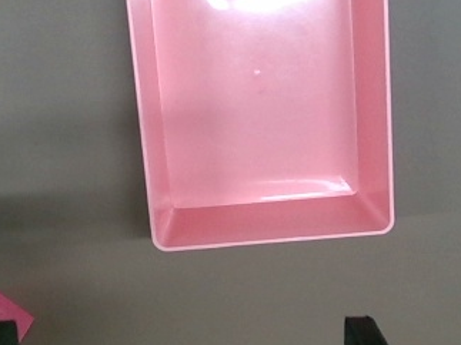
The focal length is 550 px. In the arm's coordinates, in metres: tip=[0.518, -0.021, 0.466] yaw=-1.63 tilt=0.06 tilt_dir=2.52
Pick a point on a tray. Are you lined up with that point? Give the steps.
Tray: at (373, 64)
Where the gripper would land: (217, 109)
Error right in the picture ≈ 0.159 m
Error up in the picture ≈ 0.053 m
Picture right, in the arm's axes = (cos(yaw), sin(yaw)) = (cos(-1.63), sin(-1.63)) = (-0.059, -0.998)
Picture up, in the arm's axes = (-sin(yaw), cos(yaw)) = (0.998, -0.059)
Move = error right · picture right + error up · picture up = 0.159 · (-0.059, -0.998) + 0.053 · (0.998, -0.059) = (0.044, -0.162) m
Goal = tip + move = (0.518, -0.021) + (0.044, -0.162) = (0.562, -0.183) m
Distance to move = √(0.044² + (-0.162)²) = 0.168 m
Lined up (within 0.02 m)? 0.168 ≥ 0.02, so no
